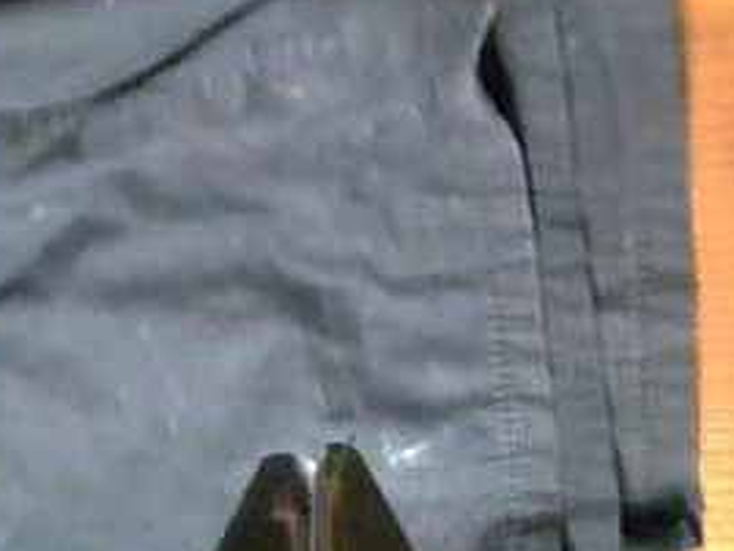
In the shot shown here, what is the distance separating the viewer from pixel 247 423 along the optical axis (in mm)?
242

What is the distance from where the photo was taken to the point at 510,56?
19.6cm

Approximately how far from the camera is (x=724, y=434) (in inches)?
8.95

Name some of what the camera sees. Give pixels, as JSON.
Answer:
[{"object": "stitched edge band", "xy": [614, 198]}]

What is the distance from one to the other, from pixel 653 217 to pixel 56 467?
0.17 metres

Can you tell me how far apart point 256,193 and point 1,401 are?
0.10 meters

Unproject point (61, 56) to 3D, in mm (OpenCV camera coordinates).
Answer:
(-75, -54, 209)

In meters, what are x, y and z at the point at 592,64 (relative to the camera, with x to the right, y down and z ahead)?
(0.050, -0.047, 0.198)

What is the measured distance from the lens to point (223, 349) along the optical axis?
0.23m

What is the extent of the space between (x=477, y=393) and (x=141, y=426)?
3.63 inches

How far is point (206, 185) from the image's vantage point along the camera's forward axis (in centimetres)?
22.1

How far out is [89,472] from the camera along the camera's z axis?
0.25 m

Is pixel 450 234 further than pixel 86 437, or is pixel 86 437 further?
pixel 86 437

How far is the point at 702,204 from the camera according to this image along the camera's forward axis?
0.21 meters

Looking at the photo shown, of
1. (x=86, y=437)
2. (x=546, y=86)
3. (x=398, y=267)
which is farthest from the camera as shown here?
(x=86, y=437)

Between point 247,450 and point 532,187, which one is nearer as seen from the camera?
point 532,187

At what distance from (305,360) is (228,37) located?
3.34 inches

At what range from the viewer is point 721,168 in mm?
204
